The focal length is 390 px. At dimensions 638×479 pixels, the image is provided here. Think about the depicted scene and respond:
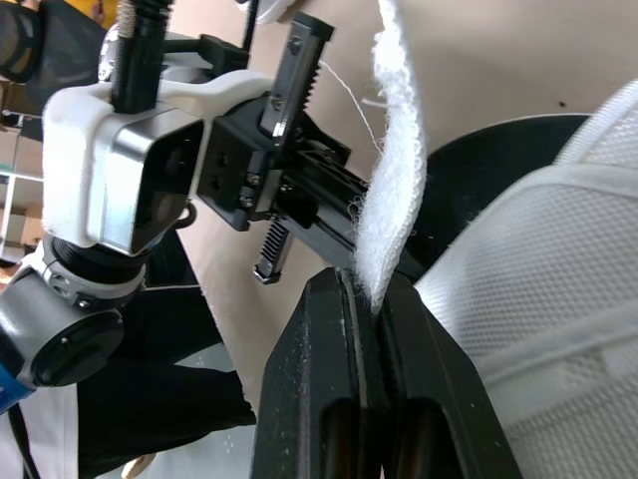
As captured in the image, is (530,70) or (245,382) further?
(245,382)

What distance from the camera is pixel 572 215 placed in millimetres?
84

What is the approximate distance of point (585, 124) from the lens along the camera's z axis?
109 millimetres

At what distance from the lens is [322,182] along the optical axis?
0.509 ft

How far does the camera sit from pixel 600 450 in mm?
67

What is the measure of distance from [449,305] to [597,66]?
0.10 m

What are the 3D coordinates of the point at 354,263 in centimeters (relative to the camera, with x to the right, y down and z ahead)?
(0.8, 0.5, 8.5)

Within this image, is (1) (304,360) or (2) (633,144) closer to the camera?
(1) (304,360)

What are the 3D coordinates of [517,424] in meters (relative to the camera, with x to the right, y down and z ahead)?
(0.040, 0.037, 0.077)

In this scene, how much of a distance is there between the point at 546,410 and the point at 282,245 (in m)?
0.13

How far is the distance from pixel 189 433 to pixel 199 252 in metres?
0.61

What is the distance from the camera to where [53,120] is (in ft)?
0.35

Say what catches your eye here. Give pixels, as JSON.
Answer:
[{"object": "white strap", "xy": [399, 170]}]

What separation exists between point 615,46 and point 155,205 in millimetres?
157

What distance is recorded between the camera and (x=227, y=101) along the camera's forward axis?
0.16m

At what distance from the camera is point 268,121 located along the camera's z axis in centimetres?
15.1

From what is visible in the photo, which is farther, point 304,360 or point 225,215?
point 225,215

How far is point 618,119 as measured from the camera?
0.10m
